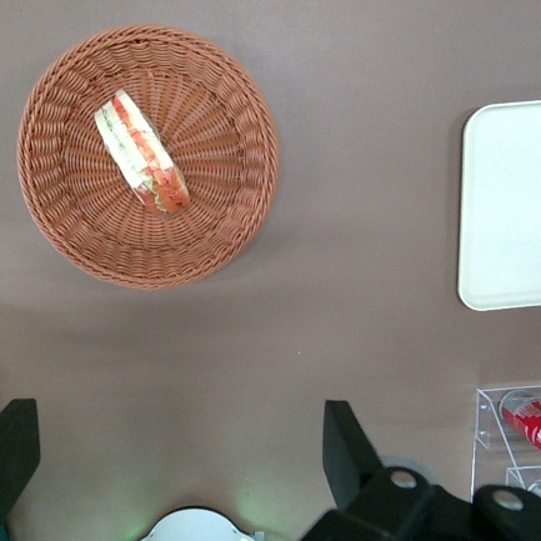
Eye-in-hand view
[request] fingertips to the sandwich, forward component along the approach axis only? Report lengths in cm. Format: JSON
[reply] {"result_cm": 34.8}
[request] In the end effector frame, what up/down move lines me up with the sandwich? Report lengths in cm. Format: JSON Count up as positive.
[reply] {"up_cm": 9.7}
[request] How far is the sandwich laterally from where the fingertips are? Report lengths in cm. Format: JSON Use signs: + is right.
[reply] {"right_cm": -6.7}
